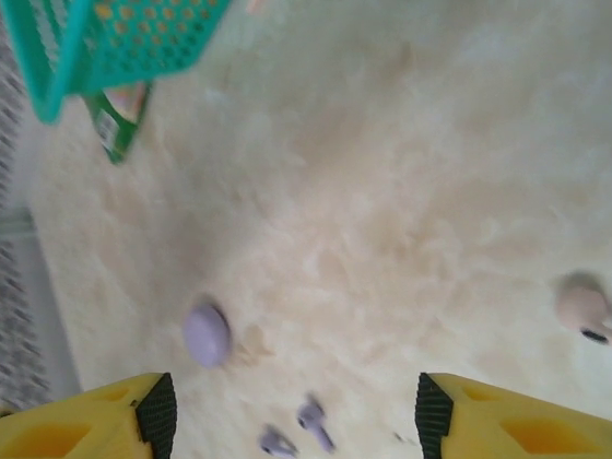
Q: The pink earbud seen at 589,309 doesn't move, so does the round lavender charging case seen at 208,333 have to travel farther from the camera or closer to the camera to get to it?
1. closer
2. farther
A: 1
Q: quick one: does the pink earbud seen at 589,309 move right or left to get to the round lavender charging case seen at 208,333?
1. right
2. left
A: 2
